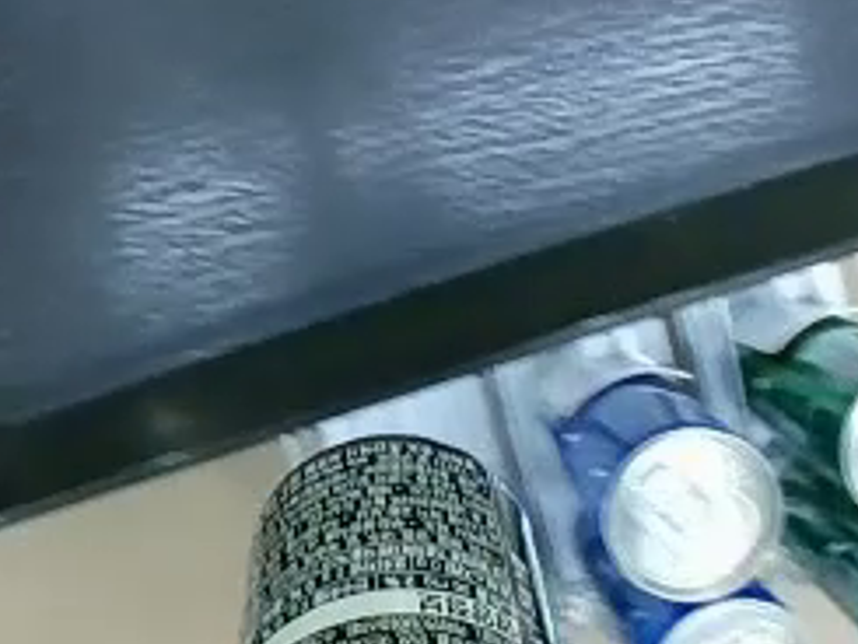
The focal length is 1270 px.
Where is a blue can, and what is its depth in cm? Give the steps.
Position in the image: (684, 505)
Endpoints: (597, 522), (751, 446)
Span in pixels = √((751 − 597)² + (522 − 446)²) = 172 px
Real span ≈ 5.0 cm
Depth = focal length × real span ÷ span in pixels = 1270 × 5.0 ÷ 172 = 36.9 cm
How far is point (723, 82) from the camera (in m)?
0.29
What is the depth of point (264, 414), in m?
0.30
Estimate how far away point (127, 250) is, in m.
0.31
